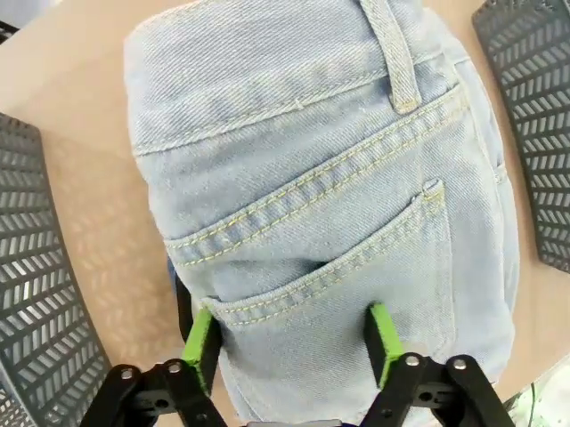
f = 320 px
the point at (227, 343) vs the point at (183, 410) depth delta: 2.1 inches
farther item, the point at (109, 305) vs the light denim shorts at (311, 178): the point at (109, 305)
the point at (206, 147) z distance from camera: 3.7 inches
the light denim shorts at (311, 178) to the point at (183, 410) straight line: 3.2 inches
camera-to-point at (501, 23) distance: 8.0 inches
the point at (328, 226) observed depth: 4.3 inches
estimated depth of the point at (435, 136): 4.6 inches
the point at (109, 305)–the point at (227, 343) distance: 7.1 inches
